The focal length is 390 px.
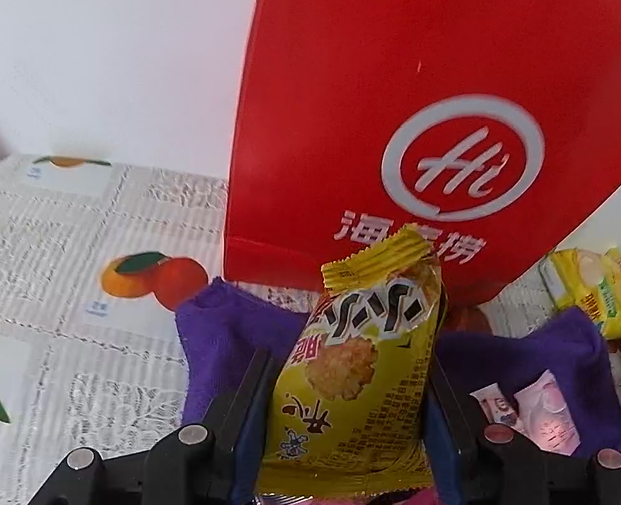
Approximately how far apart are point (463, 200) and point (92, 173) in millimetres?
314

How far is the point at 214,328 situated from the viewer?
220 millimetres

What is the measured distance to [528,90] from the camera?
138 mm

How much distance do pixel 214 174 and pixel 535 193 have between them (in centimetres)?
27.0

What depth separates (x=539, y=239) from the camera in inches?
8.95

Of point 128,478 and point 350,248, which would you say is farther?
point 350,248

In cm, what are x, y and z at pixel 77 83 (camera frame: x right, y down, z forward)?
(-20.3, -14.5, 26.7)

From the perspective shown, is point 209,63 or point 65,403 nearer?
point 65,403

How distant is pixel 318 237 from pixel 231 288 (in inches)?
3.06

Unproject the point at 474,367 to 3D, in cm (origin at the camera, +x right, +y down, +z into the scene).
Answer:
(12.0, 8.5, 26.0)

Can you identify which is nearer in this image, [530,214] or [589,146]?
[589,146]

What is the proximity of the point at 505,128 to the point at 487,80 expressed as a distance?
0.095 ft

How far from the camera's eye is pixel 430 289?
9.7cm

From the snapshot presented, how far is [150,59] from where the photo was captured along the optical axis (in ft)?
0.847

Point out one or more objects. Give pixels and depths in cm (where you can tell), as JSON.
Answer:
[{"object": "purple cloth", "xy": [225, 329], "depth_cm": 21.9}, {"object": "fruit-print tablecloth", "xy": [4, 304]}, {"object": "yellow snack packet", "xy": [360, 379], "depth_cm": 8.8}, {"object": "tall red paper bag", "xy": [414, 89], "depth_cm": 14.7}]

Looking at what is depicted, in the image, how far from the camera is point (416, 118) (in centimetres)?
15.8

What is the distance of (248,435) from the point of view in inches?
3.01

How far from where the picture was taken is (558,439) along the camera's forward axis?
23.1cm
